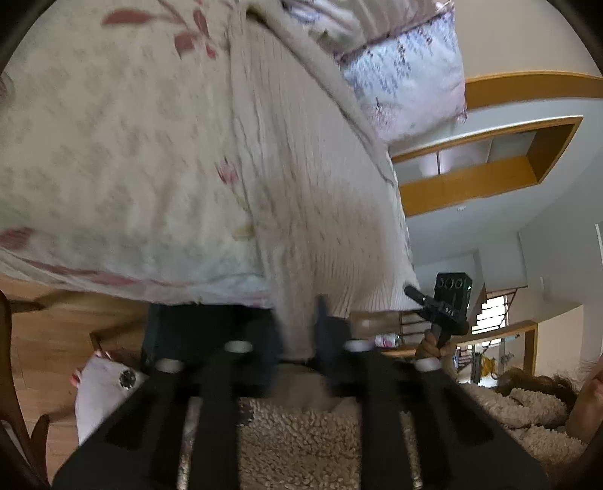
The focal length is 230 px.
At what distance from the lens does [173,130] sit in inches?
2.97

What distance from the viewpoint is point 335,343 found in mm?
83

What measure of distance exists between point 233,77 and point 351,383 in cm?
16.4

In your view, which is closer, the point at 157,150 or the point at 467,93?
the point at 157,150

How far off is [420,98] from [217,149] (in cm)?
65.0

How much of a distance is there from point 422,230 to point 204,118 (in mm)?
2902

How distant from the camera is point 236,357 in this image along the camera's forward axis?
0.072 meters

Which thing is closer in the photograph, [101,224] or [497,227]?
[101,224]

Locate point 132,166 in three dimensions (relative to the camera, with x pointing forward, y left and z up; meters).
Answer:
(0.060, 0.057, 0.027)

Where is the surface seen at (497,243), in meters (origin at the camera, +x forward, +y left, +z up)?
(2.424, -2.819, 0.040)

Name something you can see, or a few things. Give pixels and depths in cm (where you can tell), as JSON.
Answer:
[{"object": "sweater", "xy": [312, 211]}, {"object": "bed", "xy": [113, 150], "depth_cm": 5.3}, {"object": "wooden floor", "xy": [38, 339]}]

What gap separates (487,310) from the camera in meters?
2.946

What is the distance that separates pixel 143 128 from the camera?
0.064 metres

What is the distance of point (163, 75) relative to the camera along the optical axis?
0.070 meters

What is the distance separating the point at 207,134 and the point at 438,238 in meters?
3.172

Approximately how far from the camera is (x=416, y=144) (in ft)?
2.897

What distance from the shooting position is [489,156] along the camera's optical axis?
137.4 centimetres

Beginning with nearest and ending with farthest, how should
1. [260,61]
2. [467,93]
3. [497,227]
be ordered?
[260,61], [467,93], [497,227]
